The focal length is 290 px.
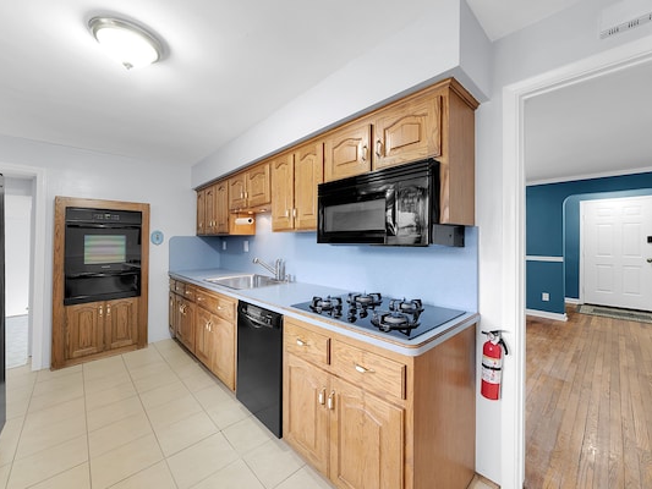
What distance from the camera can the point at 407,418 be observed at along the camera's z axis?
3.89 feet

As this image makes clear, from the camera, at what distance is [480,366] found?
5.27 feet

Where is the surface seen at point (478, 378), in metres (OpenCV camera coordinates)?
(0.88, 0.77, 1.61)

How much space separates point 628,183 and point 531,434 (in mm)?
4496

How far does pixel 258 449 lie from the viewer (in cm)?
192

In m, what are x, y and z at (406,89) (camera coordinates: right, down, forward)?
(0.43, -0.81, 1.49)

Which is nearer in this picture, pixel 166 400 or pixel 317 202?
pixel 317 202

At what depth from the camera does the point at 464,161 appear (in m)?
1.53

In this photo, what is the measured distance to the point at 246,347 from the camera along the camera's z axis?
87.5 inches

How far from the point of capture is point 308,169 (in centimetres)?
225

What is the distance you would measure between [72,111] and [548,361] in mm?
5201

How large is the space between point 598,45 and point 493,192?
29.4 inches

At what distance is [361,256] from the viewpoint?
91.0 inches

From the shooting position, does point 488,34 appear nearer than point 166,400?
Yes

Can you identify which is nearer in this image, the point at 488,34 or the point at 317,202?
the point at 488,34

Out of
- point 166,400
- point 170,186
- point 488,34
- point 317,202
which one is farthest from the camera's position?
point 170,186

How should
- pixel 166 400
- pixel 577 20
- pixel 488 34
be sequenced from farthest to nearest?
pixel 166 400 > pixel 488 34 > pixel 577 20

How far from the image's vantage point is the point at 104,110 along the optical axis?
2.56m

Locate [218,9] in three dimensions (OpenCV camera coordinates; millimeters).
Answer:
(-509, -1135, 1450)

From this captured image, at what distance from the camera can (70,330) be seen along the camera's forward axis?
3.37 m

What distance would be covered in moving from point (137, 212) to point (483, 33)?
13.0 ft

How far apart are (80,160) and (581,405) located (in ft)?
18.1

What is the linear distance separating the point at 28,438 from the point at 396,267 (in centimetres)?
275
